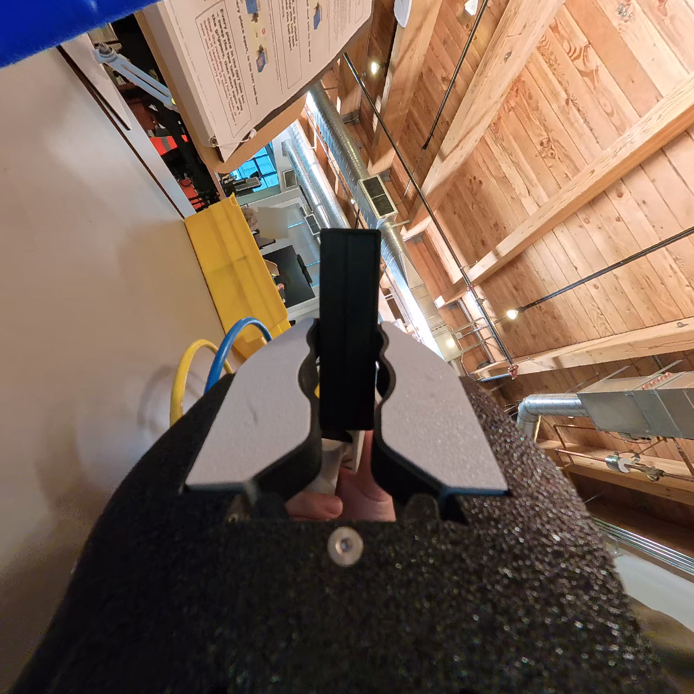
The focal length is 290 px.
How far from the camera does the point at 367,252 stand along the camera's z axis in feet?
0.366

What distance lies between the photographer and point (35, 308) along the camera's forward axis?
122mm

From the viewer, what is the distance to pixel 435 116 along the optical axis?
3.536 m

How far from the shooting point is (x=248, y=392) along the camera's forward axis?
86mm

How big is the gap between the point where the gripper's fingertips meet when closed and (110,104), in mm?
482

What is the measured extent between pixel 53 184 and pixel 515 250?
3362mm

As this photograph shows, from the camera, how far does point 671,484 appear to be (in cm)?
234.6

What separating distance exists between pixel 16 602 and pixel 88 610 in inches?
2.34

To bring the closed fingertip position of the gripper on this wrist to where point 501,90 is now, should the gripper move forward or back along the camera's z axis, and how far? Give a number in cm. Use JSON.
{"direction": "forward", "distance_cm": 241.4}

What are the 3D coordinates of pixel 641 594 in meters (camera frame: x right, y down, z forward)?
(2.409, 2.027, 2.382)

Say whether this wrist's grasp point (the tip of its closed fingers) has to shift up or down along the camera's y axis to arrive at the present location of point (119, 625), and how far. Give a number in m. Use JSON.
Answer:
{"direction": "down", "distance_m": 0.050}

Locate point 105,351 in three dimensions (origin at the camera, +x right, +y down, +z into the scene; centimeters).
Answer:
(-12.8, 0.2, 15.4)

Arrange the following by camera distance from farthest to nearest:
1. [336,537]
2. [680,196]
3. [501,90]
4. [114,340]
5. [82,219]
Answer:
[501,90] → [680,196] → [82,219] → [114,340] → [336,537]

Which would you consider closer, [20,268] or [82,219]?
[20,268]

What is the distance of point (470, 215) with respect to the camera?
367.6 centimetres

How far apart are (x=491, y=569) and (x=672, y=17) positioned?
3.064m

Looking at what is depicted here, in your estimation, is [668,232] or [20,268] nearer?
[20,268]

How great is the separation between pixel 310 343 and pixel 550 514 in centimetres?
8.3

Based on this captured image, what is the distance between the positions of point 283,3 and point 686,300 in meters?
3.040

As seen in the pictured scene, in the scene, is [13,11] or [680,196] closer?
[13,11]

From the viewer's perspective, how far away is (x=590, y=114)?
2145mm

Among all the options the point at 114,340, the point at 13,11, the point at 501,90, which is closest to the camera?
the point at 13,11

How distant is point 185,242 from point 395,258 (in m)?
3.988

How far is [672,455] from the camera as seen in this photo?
8.569 ft

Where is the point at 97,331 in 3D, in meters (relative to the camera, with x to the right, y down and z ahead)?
(-0.132, -0.008, 0.154)

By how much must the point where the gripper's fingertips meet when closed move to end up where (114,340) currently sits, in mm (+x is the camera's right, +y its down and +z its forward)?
(-132, 7, 23)

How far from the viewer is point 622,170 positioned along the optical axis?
1974mm
